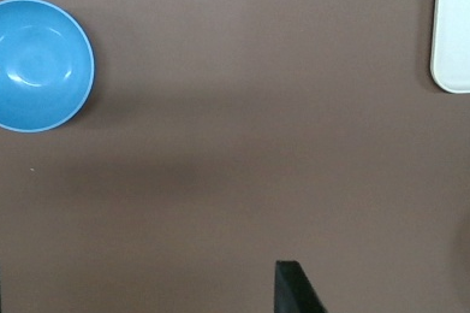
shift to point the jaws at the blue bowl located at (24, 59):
Left: 146 mm, up: 70 mm
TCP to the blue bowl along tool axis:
345 mm
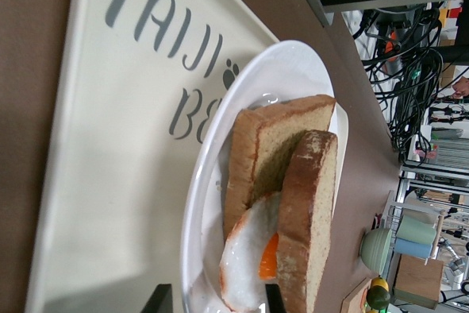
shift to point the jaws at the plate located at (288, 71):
Right: 45 mm, up: 134 mm
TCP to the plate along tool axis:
54 mm
